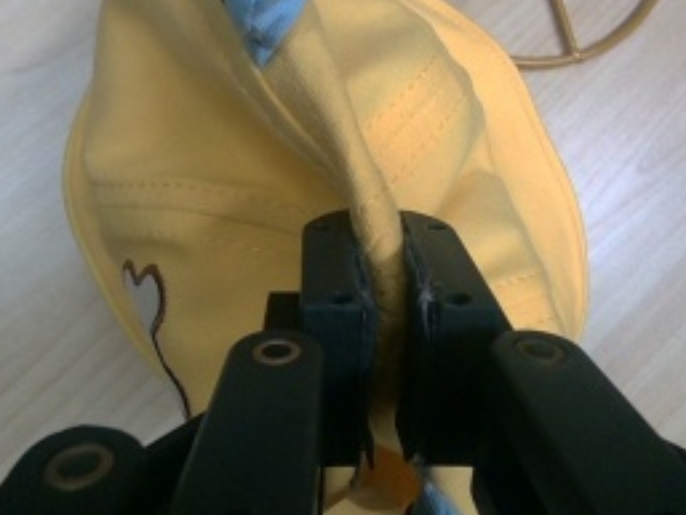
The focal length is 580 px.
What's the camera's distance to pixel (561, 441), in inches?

~2.3 inches

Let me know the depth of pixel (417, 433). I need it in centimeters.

~8.6 centimeters

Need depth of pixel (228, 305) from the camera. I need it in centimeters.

~13.9 centimeters

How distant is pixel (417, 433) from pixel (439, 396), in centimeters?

~0.7 centimeters

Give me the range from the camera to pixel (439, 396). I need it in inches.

~3.3 inches

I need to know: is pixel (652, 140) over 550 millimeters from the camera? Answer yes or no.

No

